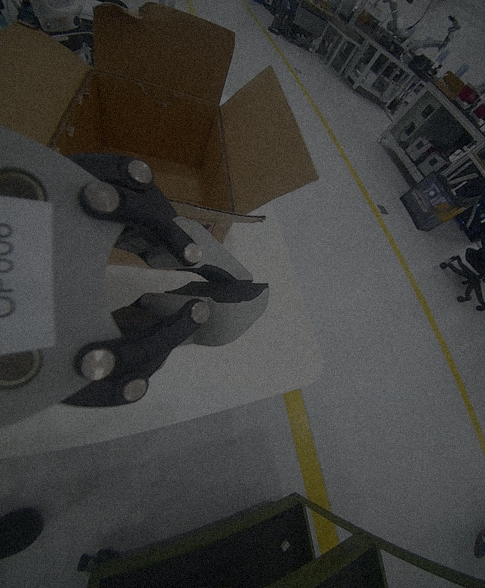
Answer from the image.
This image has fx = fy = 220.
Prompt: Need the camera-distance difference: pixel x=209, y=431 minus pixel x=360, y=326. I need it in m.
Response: -0.60 meters

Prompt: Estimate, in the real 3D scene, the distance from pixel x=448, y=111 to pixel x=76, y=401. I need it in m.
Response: 4.20 meters

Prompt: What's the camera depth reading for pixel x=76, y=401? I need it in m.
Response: 0.06 meters

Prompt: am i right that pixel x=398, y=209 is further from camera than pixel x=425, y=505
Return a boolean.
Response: true

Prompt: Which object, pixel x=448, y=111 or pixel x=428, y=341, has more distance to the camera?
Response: pixel x=448, y=111

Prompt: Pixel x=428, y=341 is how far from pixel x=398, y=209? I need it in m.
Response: 1.53 meters

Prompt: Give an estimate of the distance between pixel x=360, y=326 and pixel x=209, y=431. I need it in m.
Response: 1.12 meters

